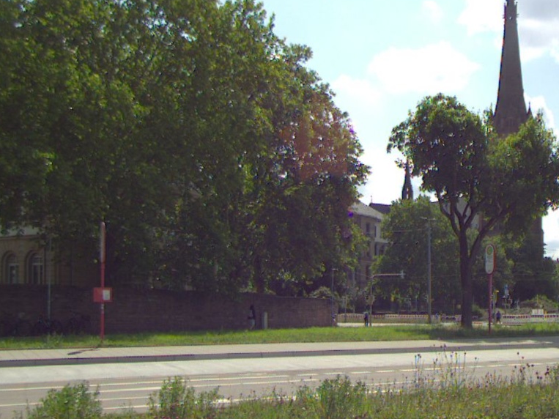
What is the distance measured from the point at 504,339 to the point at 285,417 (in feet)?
61.9

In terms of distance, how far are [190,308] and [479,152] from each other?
18.8 metres

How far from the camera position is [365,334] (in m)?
25.5

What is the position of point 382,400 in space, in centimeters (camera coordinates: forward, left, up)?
(785, -115, -205)

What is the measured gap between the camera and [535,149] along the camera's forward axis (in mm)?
32064

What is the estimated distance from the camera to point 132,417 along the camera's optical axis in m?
7.40

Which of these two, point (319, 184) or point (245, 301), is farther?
point (319, 184)

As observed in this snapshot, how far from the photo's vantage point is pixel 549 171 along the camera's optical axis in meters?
32.6

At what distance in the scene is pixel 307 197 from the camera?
44065 mm

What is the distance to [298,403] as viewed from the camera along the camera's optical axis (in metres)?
7.61

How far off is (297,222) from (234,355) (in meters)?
25.0

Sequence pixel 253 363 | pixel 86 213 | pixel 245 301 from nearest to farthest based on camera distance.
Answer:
pixel 253 363, pixel 86 213, pixel 245 301

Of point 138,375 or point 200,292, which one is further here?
point 200,292

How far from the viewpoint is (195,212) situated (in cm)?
3959

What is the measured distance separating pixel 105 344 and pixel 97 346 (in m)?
0.74

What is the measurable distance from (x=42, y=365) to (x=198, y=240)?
21810 mm

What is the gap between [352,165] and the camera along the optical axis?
46294 millimetres

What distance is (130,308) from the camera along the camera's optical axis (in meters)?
38.7

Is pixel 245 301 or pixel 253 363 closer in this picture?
pixel 253 363

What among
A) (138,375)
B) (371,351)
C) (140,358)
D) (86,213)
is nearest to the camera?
(138,375)

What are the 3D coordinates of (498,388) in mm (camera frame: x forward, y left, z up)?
(8782, -2781, -2167)

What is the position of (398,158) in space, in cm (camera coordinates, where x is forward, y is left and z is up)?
(3530, -583, 237)

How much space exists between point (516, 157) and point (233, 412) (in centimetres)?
2783
